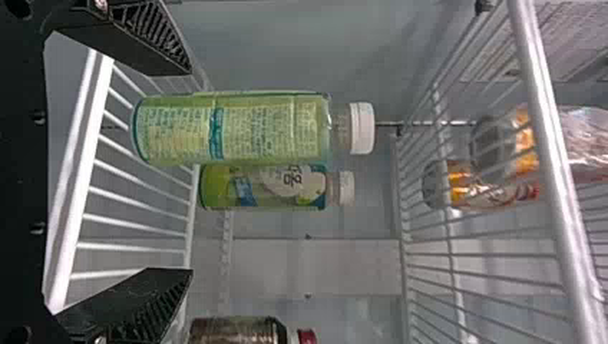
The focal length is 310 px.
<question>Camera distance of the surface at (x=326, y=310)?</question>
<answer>Approximately 490mm.</answer>
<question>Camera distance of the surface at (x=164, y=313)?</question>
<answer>Approximately 151mm.</answer>
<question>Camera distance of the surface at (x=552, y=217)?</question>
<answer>Approximately 177mm.</answer>
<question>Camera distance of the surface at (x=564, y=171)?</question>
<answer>Approximately 179mm.</answer>
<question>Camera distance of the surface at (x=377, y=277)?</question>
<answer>Approximately 486mm.</answer>
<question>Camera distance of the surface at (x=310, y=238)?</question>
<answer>Approximately 516mm.</answer>
